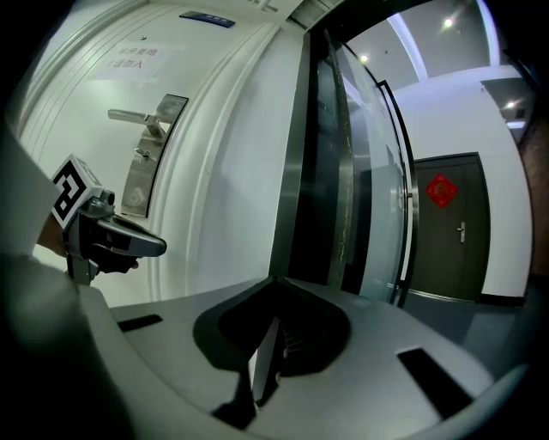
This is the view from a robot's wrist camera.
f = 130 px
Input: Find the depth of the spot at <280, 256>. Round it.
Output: 0.31 metres
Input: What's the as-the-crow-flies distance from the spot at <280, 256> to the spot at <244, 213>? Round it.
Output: 0.14 metres
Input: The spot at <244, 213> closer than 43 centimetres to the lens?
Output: yes
